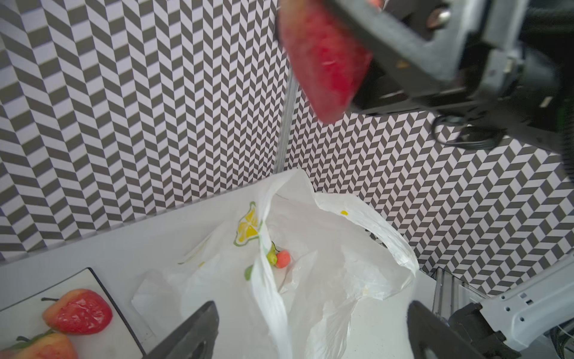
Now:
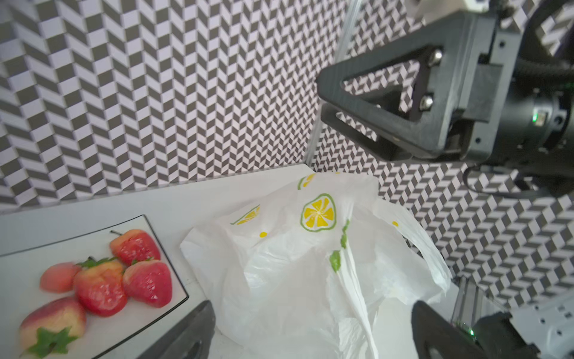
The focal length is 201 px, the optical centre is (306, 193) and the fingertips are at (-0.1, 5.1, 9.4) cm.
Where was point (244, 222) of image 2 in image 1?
[193, 257]
